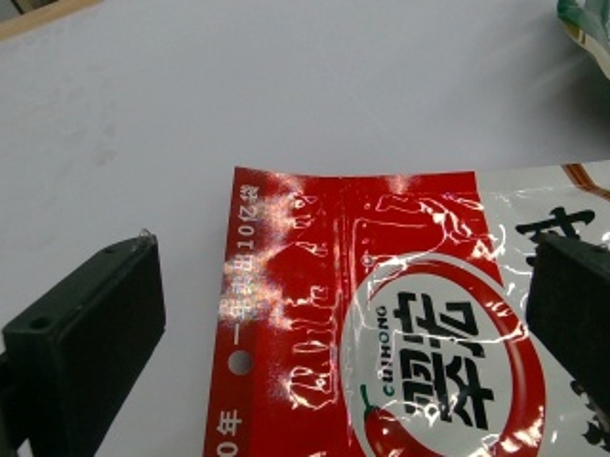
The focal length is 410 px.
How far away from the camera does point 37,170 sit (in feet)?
0.736

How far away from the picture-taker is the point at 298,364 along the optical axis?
0.139 metres

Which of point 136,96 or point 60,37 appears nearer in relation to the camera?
point 136,96

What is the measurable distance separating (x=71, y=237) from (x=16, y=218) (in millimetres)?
38

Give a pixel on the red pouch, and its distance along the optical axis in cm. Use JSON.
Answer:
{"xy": [427, 351], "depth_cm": 13.9}

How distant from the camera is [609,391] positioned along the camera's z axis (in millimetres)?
75

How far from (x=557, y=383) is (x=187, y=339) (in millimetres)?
128

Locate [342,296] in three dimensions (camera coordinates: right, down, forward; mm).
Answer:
(14, 25, 152)

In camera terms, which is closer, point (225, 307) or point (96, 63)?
point (225, 307)

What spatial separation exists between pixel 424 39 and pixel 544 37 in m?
0.067

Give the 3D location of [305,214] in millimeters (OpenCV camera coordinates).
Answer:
(0, -6, 169)

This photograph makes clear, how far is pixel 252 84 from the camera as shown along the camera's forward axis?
9.64 inches

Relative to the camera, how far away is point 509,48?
0.772ft

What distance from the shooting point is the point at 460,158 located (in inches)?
7.65

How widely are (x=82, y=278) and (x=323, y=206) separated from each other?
11.0cm

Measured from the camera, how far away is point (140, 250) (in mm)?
85

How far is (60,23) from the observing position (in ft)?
1.040

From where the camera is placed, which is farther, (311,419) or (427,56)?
(427,56)
